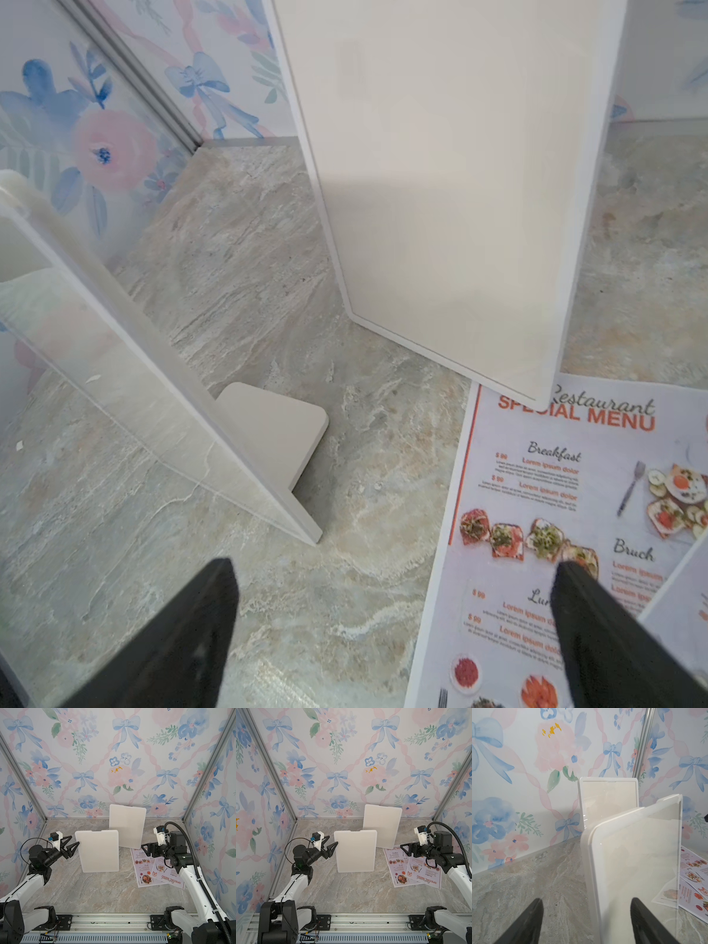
**Please report the left/right offset of the menus at (596,464) from the gripper. No need to be exact.**
6 inches right

**How far does the hand need to go straight ahead to be even with the menus at (596,464)? No need to be exact.**
7 inches

